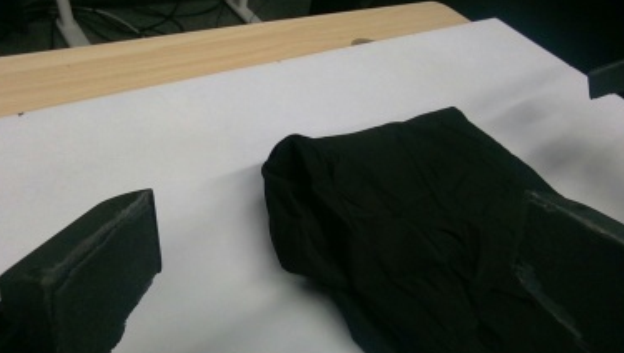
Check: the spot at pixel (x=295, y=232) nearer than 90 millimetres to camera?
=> nope
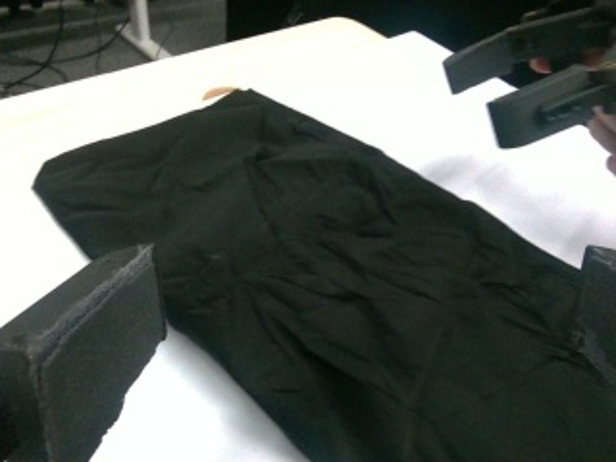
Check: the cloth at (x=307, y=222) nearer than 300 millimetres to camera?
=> yep
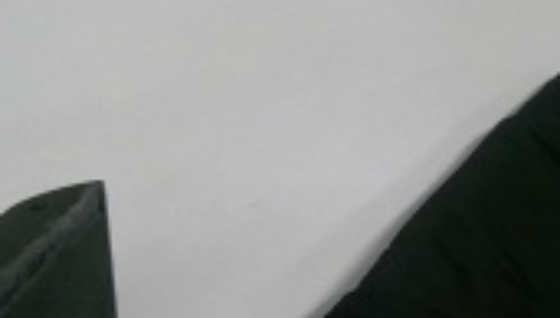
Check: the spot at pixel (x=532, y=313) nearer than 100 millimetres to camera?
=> nope
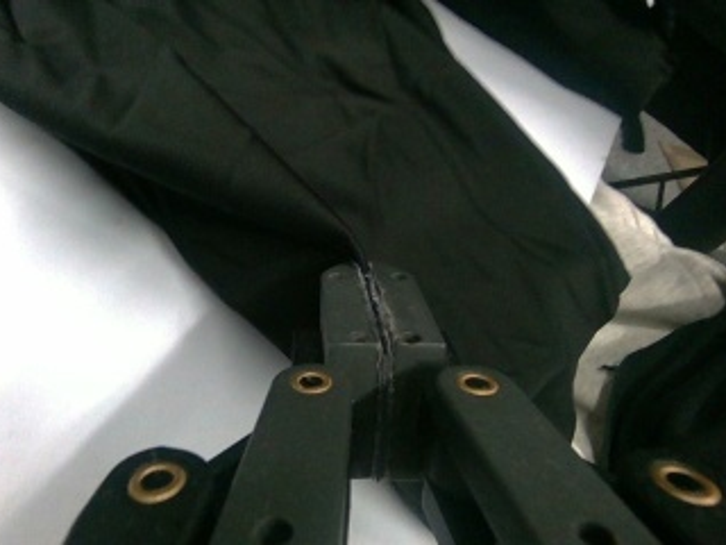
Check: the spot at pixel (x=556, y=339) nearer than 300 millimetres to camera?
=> yep
